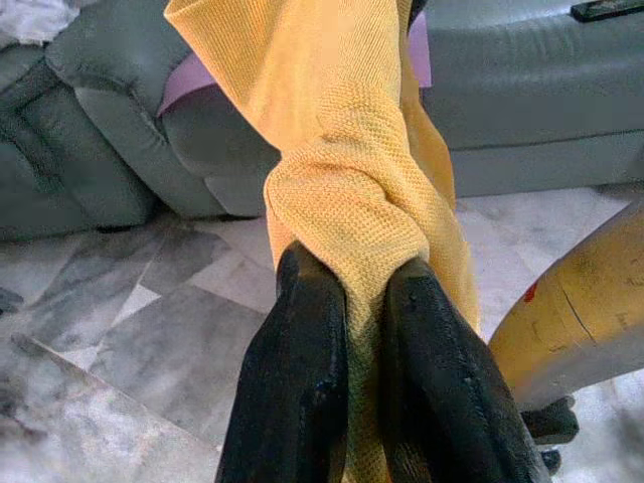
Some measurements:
If I drew a straight line from the shirt located at x=342, y=202 to the surface at x=162, y=355, how long would it be?
(A) 100 cm (B) 192 cm
A
From this vantage point, how far off is the shirt located at x=342, y=202?
(A) 13 cm (B) 8 cm (C) 30 cm (D) 20 cm
B
What's the depth of the surface at x=75, y=442 in this frame?
(A) 143 cm (B) 31 cm (C) 52 cm (D) 86 cm
D
Please report how much more distance separates the camera from the surface at x=15, y=145 than from the surface at x=369, y=336.
(A) 90 cm (B) 188 cm
A
Please give distance of the surface at x=15, y=145 from the surface at x=75, y=442.
(A) 70 cm (B) 241 cm (C) 38 cm (D) 130 cm
A
Estimate depth: the surface at x=619, y=421.
(A) 127 cm (B) 69 cm
B
Work out whether the surface at x=508, y=39 or the surface at x=162, y=355 is the more distant one.
(A) the surface at x=508, y=39 (B) the surface at x=162, y=355
B
